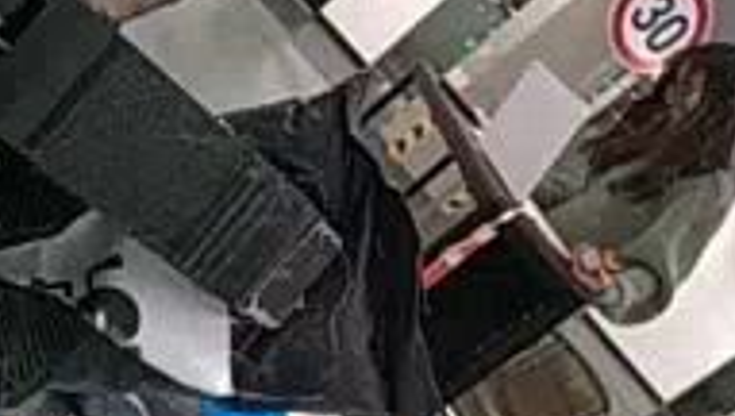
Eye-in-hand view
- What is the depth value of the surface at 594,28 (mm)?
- 5933 mm
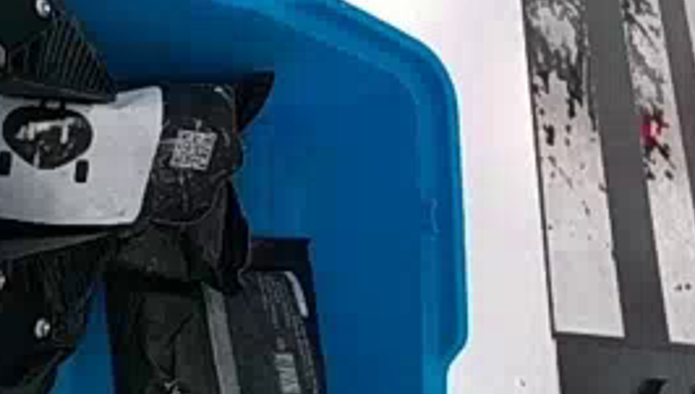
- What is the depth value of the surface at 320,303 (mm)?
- 243 mm
